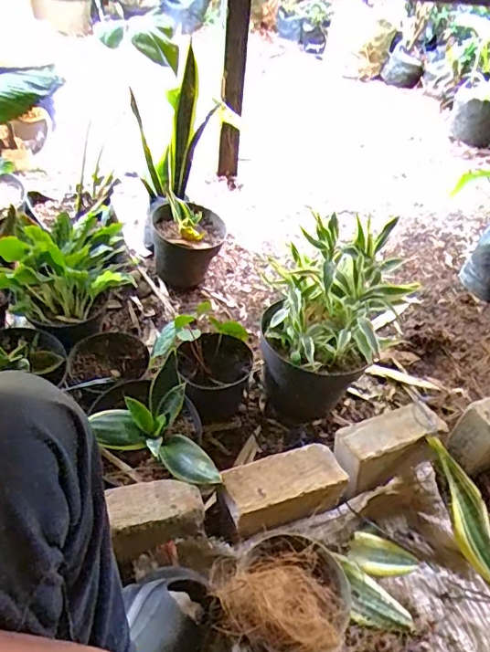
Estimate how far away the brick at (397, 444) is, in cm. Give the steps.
Opposite edges: (340, 465), (444, 421)
True size ≈ 19.0 cm
Size in pixels = √((444 − 340)² + (465 − 421)²) = 113 px
Focal length ≈ 510 px
Depth = focal length × true size ÷ size in pixels = 510 × 19.0 ÷ 113 = 85.8 cm
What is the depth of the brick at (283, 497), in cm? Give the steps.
Opposite edges: (225, 510), (344, 470)
True size ≈ 19.0 cm
Size in pixels = √((344 − 225)² + (510 − 470)²) = 126 px
Depth = focal length × true size ÷ size in pixels = 510 × 19.0 ÷ 126 = 76.9 cm
